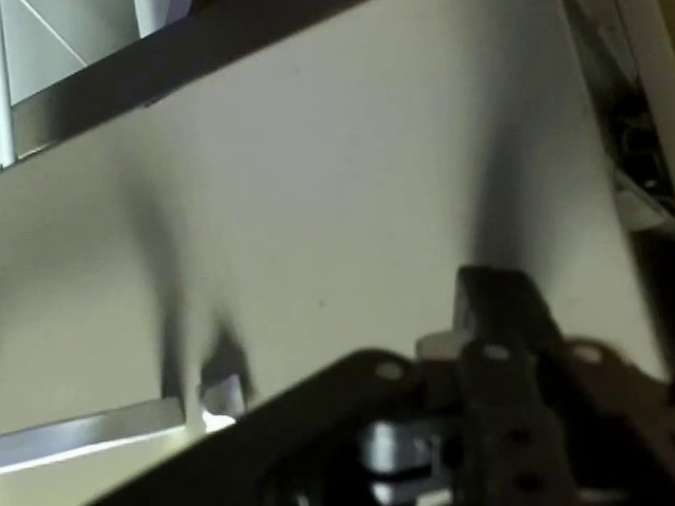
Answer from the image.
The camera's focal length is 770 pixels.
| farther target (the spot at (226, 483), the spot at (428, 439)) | The spot at (428, 439). |
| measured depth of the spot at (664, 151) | 31 cm. |
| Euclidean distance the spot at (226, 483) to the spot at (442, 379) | 4 cm. |
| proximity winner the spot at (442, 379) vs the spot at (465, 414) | The spot at (465, 414). |
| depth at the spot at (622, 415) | 11 cm. |
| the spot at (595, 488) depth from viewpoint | 11 cm. |
